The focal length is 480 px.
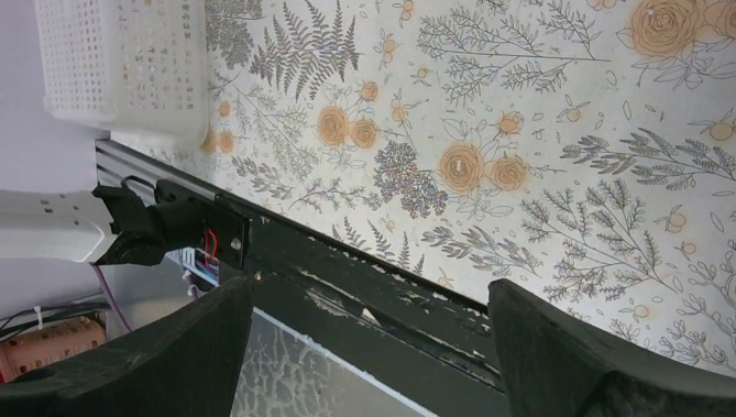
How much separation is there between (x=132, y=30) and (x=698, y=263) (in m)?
0.59

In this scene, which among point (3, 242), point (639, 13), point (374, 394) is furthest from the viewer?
point (374, 394)

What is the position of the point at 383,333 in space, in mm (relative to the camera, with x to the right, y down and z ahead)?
(16, 127, 478)

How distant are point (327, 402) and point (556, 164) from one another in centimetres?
37.1

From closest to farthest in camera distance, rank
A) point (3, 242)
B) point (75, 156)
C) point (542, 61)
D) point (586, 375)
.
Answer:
point (586, 375) → point (542, 61) → point (3, 242) → point (75, 156)

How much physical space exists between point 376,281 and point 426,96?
0.18 m

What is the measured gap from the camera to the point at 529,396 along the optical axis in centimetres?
10.8

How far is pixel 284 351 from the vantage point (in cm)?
57.8

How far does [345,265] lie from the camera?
1.635 feet

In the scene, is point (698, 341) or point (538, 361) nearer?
point (538, 361)

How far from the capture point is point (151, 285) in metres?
0.76

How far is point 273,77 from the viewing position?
20.64 inches

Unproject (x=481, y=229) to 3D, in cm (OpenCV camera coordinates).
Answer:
(9.5, 1.8, 40.0)

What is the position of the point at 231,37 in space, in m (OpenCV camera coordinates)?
(-0.158, -0.197, 0.557)

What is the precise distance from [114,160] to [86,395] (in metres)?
0.81

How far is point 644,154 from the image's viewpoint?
32.0 cm

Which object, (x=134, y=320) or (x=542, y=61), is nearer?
(x=542, y=61)

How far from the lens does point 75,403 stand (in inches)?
2.39

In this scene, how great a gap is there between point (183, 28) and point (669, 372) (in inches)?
24.45

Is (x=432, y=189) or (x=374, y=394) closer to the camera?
(x=432, y=189)

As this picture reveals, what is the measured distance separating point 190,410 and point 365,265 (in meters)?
0.39

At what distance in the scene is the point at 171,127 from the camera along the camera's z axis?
587mm

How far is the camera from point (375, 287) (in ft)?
1.57
